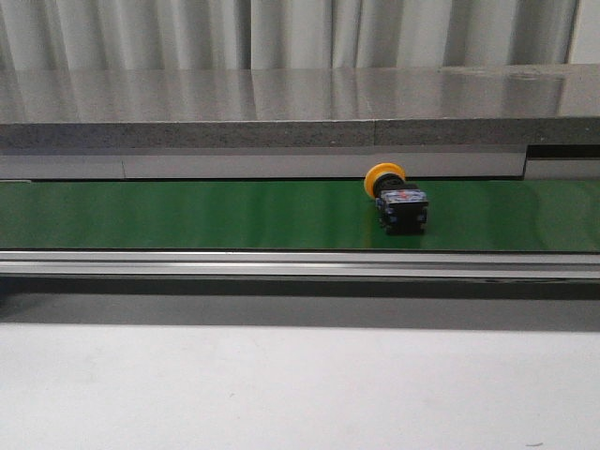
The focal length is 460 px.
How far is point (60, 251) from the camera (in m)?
0.369
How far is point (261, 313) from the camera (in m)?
0.395
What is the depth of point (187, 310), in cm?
40.0
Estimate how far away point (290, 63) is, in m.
1.254
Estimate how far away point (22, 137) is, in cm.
67.0
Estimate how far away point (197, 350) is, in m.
0.354
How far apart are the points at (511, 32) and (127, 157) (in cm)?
101.6
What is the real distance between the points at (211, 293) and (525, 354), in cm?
26.3
